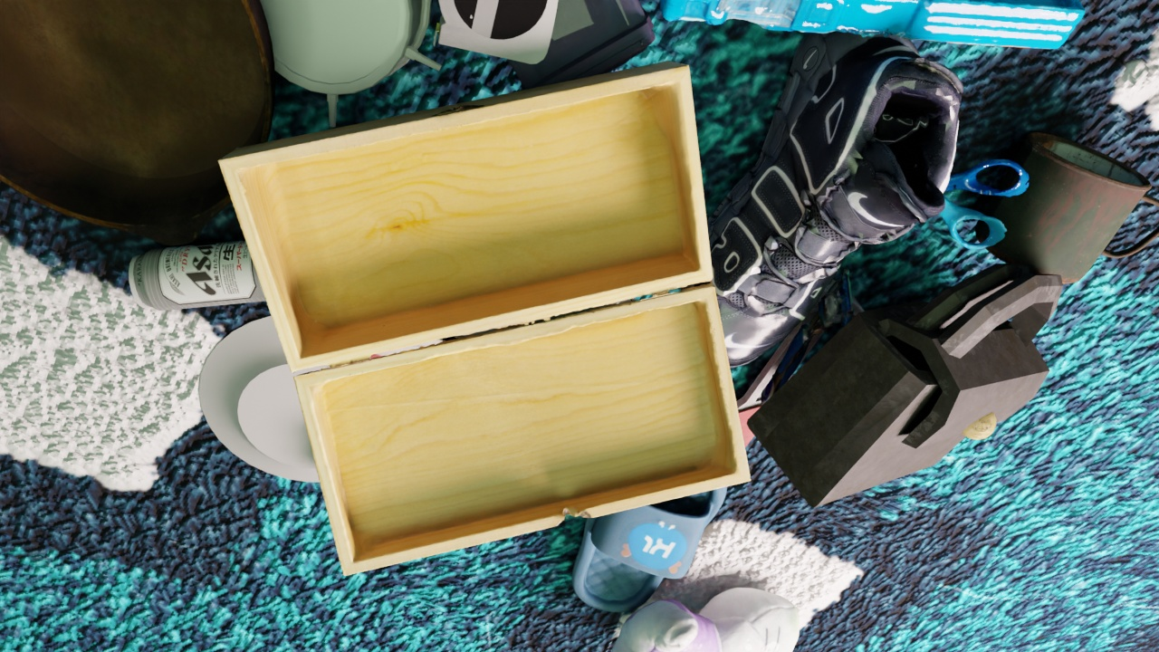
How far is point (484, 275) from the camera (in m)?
0.440
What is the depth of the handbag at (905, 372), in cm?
59.8
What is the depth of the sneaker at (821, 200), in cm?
52.5
